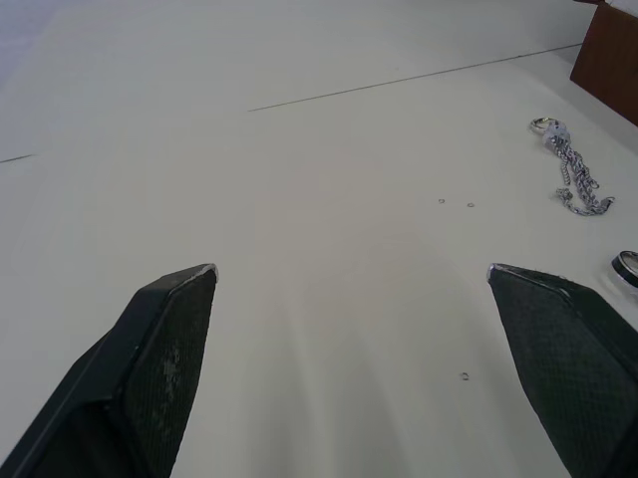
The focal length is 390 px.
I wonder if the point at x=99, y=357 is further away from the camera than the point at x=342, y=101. No.
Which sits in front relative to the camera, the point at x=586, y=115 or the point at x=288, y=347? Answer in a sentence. The point at x=288, y=347 is nearer.
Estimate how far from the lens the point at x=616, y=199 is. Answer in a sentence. That's 0.201 metres.
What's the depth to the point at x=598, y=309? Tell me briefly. 0.067 metres, roughly.
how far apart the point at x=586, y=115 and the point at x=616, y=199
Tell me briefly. 0.085 metres or so.
